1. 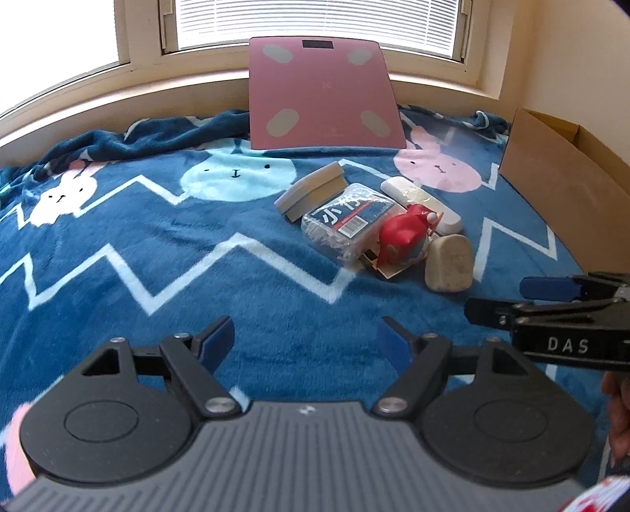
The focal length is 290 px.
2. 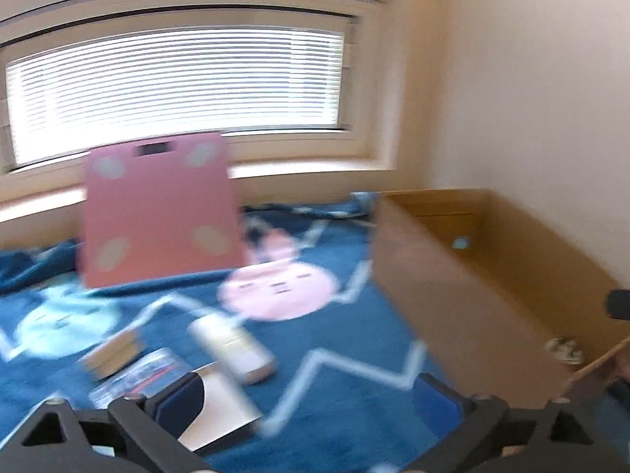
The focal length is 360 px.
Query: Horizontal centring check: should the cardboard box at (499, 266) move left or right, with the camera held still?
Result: left
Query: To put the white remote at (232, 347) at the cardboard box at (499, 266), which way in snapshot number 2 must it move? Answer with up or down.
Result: up
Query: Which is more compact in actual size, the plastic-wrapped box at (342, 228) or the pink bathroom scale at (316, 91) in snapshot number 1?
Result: plastic-wrapped box
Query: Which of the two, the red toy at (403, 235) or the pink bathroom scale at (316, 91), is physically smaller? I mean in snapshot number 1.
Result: red toy
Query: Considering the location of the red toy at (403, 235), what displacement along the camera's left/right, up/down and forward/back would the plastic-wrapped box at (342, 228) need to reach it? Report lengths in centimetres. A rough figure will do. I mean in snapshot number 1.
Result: right by 5 / down by 1 / back by 1
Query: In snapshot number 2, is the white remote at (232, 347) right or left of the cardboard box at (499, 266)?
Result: left
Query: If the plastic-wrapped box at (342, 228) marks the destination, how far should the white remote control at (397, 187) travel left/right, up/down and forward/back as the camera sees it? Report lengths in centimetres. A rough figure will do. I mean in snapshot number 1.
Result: left by 8 / down by 6 / back by 9
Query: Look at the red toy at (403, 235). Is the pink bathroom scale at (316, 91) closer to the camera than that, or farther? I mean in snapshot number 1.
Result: farther
